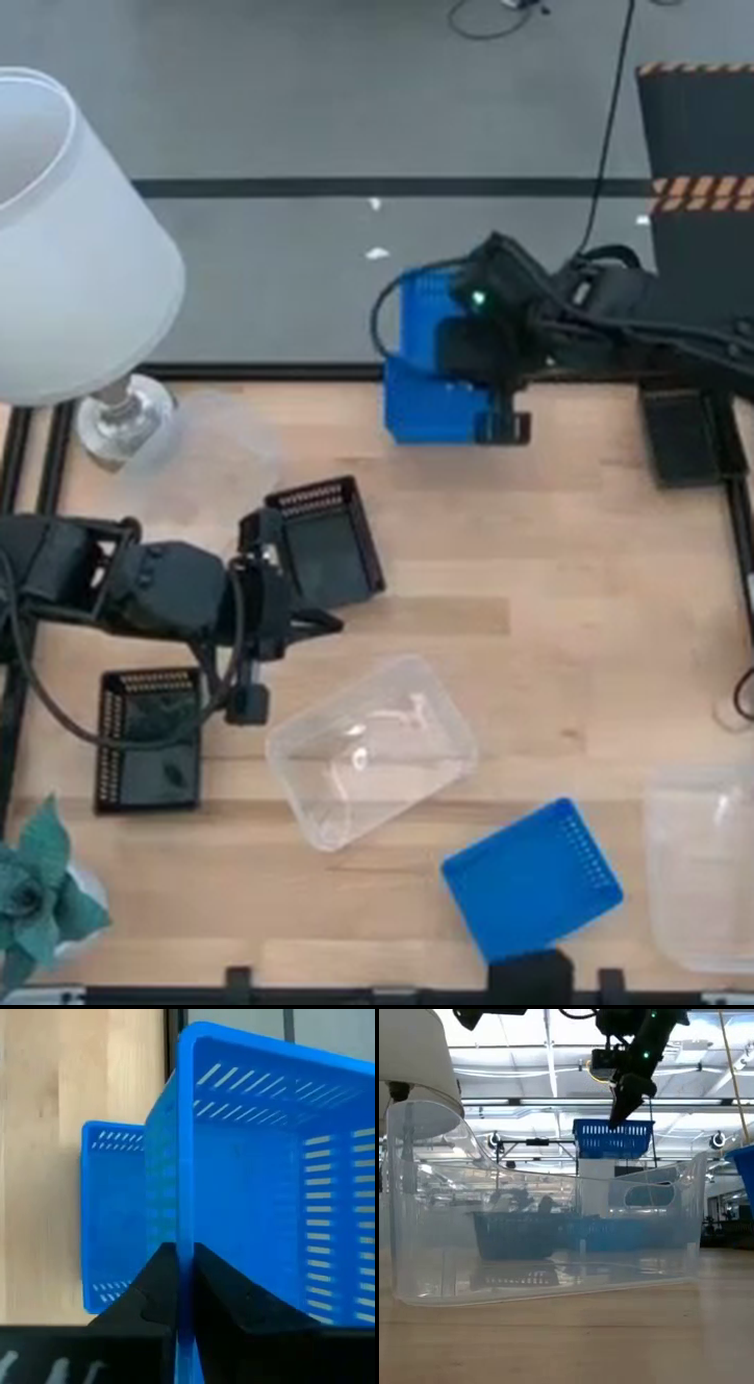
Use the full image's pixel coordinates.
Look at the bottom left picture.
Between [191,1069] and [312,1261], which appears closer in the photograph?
[191,1069]

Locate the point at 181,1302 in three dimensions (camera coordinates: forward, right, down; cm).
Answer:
(9.1, -0.2, 2.8)

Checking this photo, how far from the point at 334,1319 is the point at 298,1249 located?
3.7cm

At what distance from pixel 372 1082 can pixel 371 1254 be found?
73 mm

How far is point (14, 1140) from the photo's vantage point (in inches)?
10.86

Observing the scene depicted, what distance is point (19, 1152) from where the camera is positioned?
0.277 meters

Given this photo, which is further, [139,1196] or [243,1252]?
[139,1196]

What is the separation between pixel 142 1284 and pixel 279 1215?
0.120m

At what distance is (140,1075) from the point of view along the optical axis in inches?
13.53

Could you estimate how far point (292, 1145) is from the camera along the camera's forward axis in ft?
0.603

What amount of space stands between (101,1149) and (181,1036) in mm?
213

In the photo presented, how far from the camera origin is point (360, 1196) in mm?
163

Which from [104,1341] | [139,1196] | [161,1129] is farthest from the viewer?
[139,1196]

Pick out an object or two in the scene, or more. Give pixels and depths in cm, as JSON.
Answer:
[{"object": "blue basket", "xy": [302, 1186], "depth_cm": 18.5}]

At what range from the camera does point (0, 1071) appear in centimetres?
27.2

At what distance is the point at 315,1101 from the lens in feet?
0.503

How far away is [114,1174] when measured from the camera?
12.35 inches

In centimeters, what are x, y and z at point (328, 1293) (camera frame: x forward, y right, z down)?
(17.5, 6.9, 4.8)
